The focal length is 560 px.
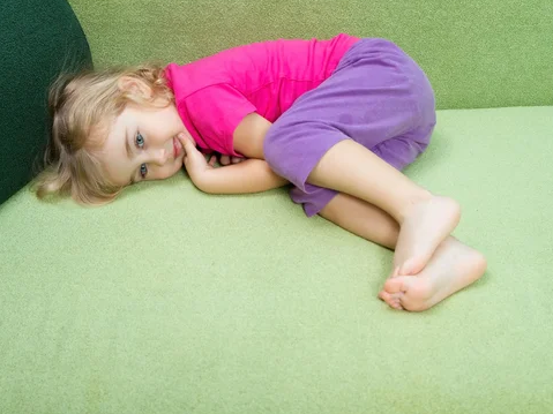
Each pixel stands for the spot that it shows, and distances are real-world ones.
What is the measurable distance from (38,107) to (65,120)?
6 cm

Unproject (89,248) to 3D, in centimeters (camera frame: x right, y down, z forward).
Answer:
(-33, 7, 99)

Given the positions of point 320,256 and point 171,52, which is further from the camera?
point 171,52

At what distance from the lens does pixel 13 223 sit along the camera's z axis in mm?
1065

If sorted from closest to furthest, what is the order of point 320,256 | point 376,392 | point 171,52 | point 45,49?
1. point 376,392
2. point 320,256
3. point 45,49
4. point 171,52

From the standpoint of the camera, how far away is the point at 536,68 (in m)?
1.35

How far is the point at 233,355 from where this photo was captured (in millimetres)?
789

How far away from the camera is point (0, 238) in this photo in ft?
3.37

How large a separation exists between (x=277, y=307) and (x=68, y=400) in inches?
12.4

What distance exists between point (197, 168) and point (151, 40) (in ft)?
1.28

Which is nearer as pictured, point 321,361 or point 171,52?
point 321,361

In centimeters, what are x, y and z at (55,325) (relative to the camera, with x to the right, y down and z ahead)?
(-33, 18, 85)

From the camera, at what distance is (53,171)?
3.85ft

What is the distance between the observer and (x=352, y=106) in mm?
1031

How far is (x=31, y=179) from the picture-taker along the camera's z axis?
3.85 feet

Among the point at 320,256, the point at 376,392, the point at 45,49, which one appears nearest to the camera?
the point at 376,392

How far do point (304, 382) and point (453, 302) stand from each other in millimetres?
260

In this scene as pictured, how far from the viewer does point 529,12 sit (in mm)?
1294

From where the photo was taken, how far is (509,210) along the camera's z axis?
1.01 m

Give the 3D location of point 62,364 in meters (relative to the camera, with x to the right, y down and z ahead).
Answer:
(-0.30, 0.22, 0.80)

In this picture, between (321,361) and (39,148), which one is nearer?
(321,361)

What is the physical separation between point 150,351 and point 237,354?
0.41ft

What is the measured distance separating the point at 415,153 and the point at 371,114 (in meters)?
0.16
